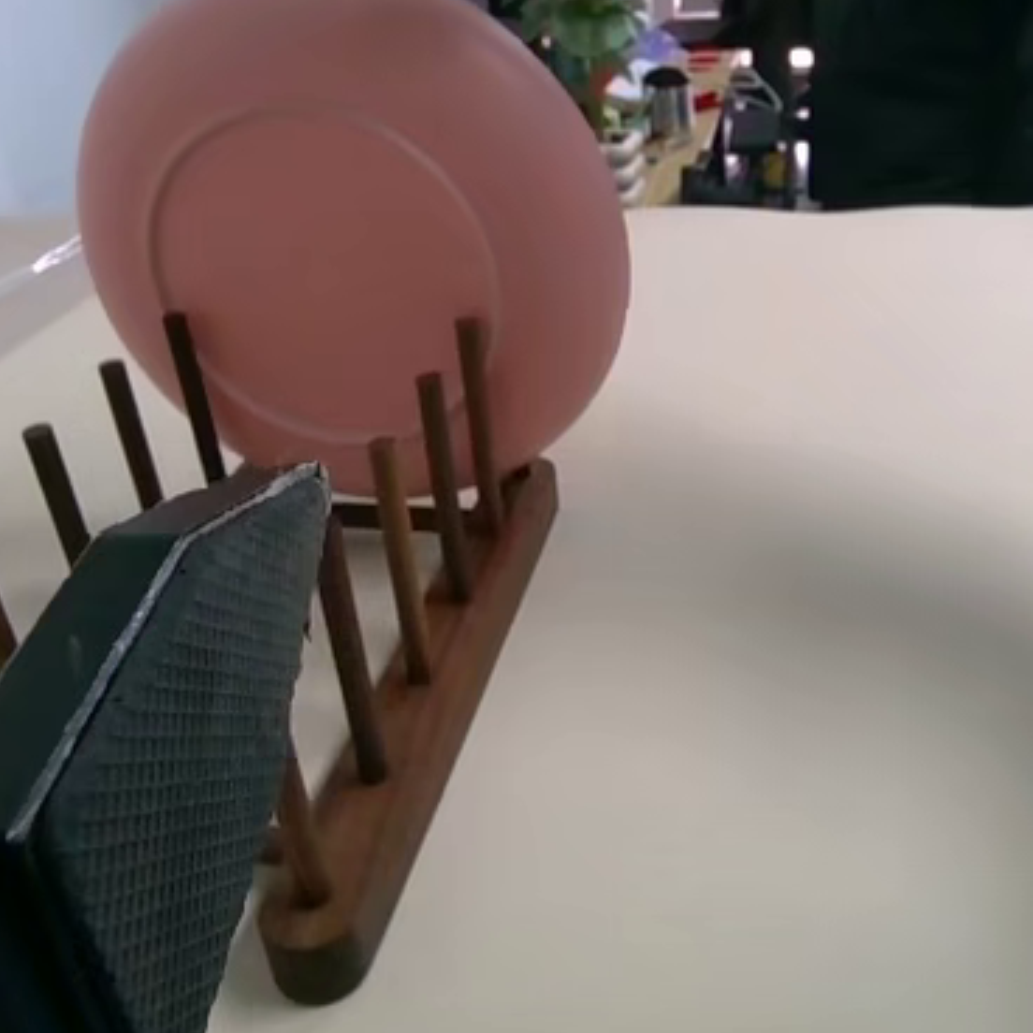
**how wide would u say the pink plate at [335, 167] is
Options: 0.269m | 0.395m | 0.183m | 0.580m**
0.183m

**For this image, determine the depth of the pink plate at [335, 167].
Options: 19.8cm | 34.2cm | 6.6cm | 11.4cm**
34.2cm

